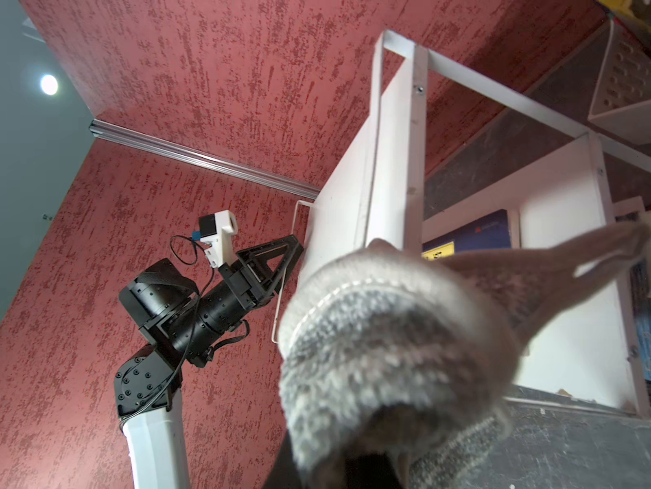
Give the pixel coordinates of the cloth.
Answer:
(385, 351)

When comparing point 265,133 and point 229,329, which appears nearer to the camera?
point 229,329

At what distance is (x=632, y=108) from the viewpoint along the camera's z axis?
272 mm

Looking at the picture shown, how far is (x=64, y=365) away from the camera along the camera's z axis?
647mm

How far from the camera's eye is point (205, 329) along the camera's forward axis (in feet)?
1.202

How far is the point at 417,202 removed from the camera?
0.154 m

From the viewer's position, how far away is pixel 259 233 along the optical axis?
0.871 m

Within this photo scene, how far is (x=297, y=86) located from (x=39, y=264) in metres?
0.748

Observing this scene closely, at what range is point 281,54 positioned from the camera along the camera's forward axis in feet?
1.741

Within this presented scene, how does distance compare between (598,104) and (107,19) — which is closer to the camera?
(598,104)

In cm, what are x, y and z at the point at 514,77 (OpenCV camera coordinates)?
(36.1, -29.8, 51.5)

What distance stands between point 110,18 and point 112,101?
25.1cm

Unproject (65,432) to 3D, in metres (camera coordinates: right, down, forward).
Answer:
(-0.577, 0.389, 0.619)

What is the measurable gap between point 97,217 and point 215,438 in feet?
2.050

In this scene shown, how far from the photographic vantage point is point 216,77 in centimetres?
59.6

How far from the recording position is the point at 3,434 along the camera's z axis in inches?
23.23

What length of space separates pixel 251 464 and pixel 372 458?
824 mm

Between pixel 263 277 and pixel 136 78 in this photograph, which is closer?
pixel 263 277
